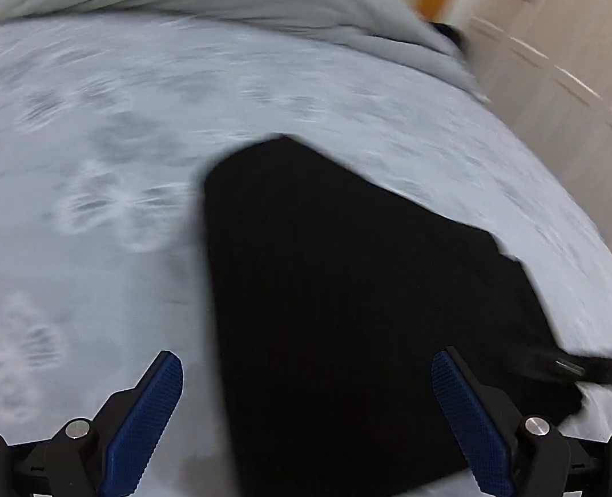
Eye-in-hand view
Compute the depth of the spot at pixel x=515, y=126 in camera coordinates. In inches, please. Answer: About 62.3 inches.
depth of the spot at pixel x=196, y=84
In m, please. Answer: I'd say 0.432 metres.
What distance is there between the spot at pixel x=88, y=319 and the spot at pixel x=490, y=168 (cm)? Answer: Roughly 68.0 centimetres.
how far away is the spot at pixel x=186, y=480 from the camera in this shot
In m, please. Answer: Maybe 0.144 metres.
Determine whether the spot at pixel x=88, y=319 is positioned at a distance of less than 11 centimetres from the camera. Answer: no
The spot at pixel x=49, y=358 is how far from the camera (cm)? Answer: Its depth is about 15.6 centimetres.
